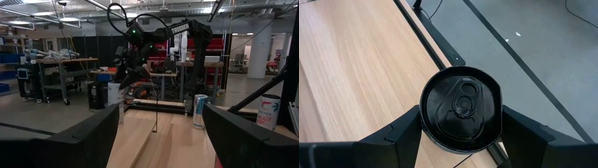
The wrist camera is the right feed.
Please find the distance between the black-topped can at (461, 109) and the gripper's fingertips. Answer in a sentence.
The gap from the gripper tips to the black-topped can at (461, 109) is around 2.0 centimetres.
